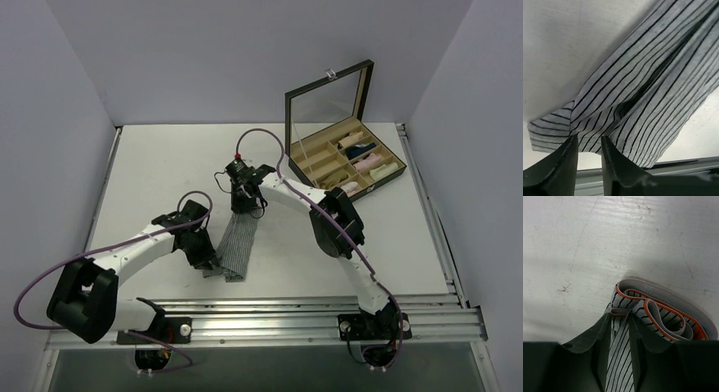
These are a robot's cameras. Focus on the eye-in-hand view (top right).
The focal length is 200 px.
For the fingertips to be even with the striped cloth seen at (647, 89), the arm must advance 0.032 meters.
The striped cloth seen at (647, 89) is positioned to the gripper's right.
